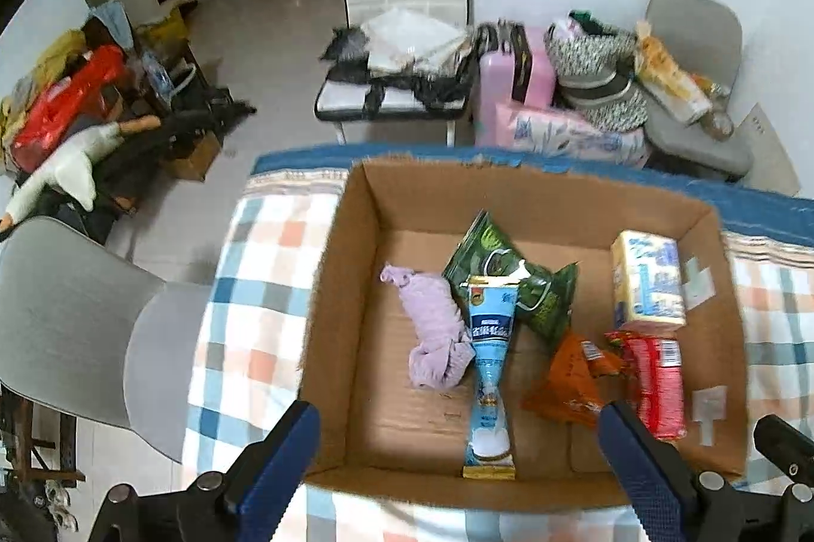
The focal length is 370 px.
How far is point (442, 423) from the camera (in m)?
0.313
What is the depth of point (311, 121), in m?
1.431
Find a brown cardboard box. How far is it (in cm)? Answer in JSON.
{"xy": [392, 438], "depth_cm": 30.5}
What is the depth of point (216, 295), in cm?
35.1
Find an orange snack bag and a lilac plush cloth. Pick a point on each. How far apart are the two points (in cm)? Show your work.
Orange snack bag: at (568, 395), depth ≈ 28.1 cm
Lilac plush cloth: at (439, 360), depth ≈ 28.9 cm
Gap across the image ≈ 10.8 cm
Depth gap = 28.9 - 28.1 = 0.8 cm
Straight-line distance = sqrt(gap across the image^2 + depth gap^2) = sqrt(10.8^2 + 0.8^2) = 10.8 cm
